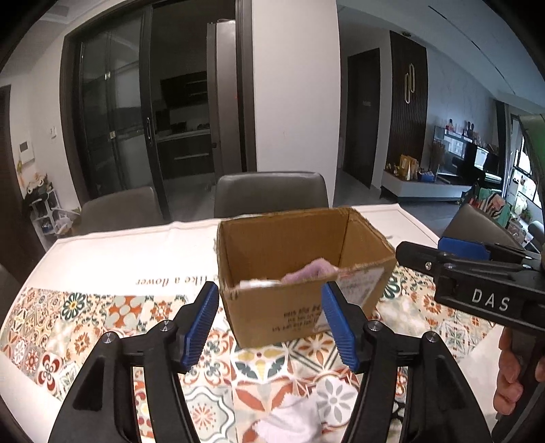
I need to know if the point at (269, 157) is closer than 300 cm to the camera. Reply YES or NO. -> YES
How far are the point at (257, 391) and the point at (318, 159) from each other, in cm? -> roughly 141.8 cm
What's the z-distance of the point at (257, 391) from the camera, in cm? -> roughly 23.1 cm
How far away from the viewer does the point at (286, 164) sit, in cm? -> roughly 138.6 cm
i need the depth for the point at (279, 326)
(in cm) -> roughly 26.0 cm
the depth at the point at (318, 159), in cm? -> roughly 139.1 cm
How far away does the point at (240, 232) sit from the point where this was shot, in cm? -> roughly 33.5 cm
What's the camera depth reading for the point at (357, 285), in cm? -> roughly 24.4 cm
